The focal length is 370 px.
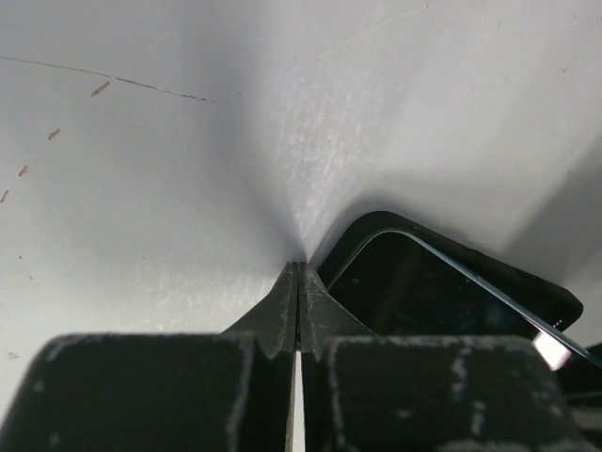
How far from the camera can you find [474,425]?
1.16 inches

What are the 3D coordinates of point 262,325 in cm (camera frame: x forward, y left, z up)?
(8.5, 0.9, -2.3)

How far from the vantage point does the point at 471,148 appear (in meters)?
0.138

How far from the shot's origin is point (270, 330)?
0.266 ft

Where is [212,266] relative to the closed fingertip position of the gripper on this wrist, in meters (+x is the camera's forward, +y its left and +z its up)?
(-0.008, 0.032, 0.002)

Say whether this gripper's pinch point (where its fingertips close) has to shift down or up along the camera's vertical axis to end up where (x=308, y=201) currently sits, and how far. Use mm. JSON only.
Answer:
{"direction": "up", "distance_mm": 26}

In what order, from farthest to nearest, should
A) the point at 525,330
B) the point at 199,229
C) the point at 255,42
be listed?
the point at 525,330 > the point at 199,229 > the point at 255,42

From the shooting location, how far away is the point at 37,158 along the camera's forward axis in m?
0.106

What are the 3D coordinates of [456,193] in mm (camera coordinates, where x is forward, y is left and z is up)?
(148, -63, 13)

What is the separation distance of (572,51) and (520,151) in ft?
0.120

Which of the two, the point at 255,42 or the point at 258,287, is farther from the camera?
the point at 258,287

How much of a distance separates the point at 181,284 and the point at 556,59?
158 millimetres

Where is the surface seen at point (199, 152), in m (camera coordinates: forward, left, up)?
(0.116, 0.032, 0.023)

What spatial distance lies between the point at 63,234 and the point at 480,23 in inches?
5.90

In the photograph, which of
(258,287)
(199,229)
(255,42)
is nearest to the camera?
(255,42)

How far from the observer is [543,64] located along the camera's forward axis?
0.126 m

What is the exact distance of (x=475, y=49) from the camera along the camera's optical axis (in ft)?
0.386

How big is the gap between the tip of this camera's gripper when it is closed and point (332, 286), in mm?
17

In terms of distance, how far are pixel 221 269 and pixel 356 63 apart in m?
0.088

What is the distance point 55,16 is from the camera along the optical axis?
9.0 cm

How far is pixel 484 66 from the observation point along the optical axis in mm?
122

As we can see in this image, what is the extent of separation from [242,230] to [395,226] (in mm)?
60

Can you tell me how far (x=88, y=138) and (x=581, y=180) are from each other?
0.194m

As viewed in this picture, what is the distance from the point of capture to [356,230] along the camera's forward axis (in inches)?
5.72

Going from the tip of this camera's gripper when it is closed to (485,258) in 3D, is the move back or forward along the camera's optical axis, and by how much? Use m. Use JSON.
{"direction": "forward", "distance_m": 0.021}

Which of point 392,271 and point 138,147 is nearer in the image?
point 138,147

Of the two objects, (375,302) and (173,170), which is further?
(375,302)
